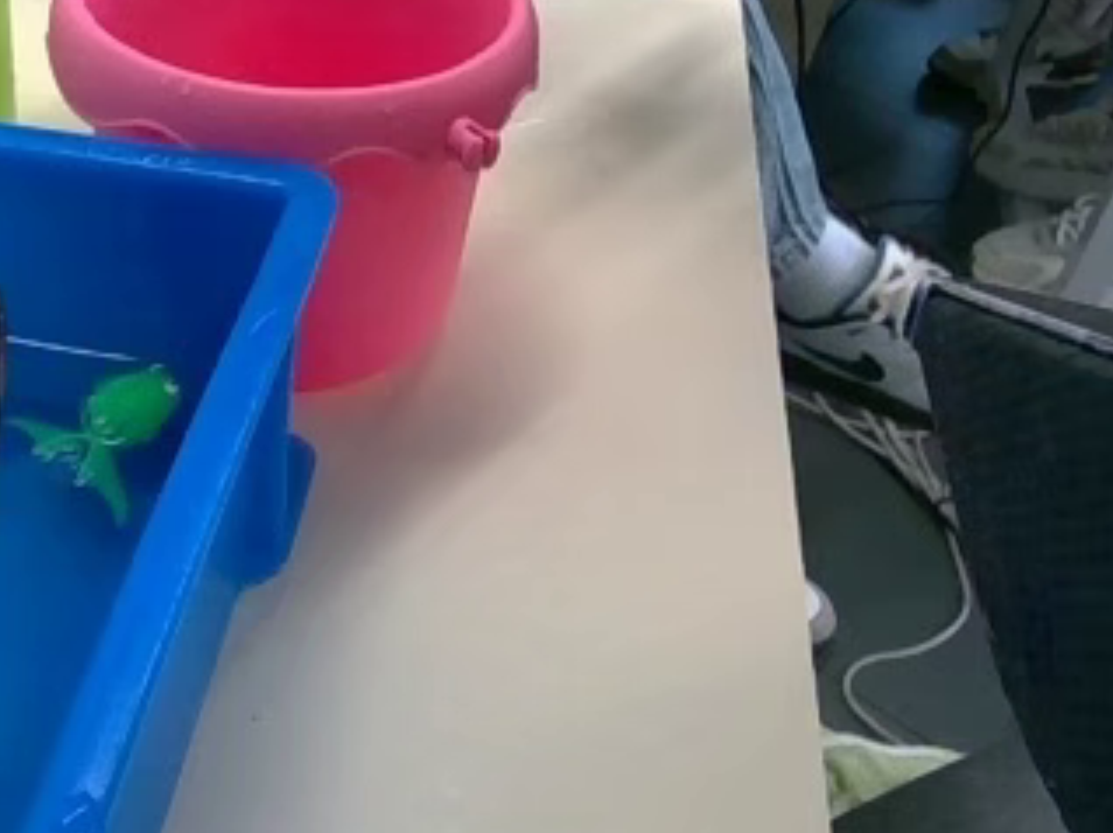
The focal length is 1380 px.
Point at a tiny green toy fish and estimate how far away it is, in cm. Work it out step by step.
Position in the image: (131, 404)
Edge pixels: (74, 465), (156, 365)
Span in the image = √((156 − 74)² + (465 − 365)²) = 129 px
Actual span ≈ 2.9 cm
Depth = focal length × actual span ÷ span in the image = 1380 × 2.9 ÷ 129 = 31.0 cm
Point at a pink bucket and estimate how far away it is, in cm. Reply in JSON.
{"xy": [351, 36], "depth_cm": 36.8}
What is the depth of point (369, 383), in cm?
36.0
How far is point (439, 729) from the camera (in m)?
0.284
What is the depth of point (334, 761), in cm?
27.6
